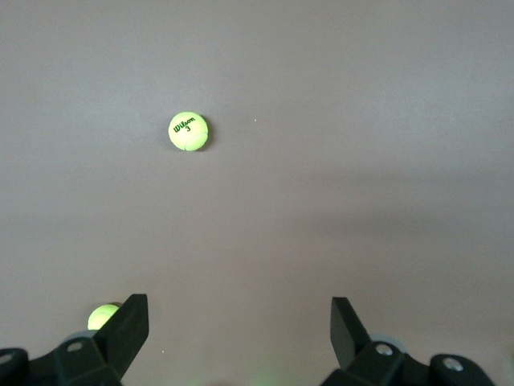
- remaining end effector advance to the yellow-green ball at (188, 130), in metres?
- ~0.387 m
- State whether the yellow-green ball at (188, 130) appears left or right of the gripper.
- left
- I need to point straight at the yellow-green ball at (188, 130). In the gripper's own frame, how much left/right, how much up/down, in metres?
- left by 0.113 m, then up by 0.142 m
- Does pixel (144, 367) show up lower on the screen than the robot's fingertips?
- yes
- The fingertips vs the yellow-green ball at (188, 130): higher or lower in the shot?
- lower
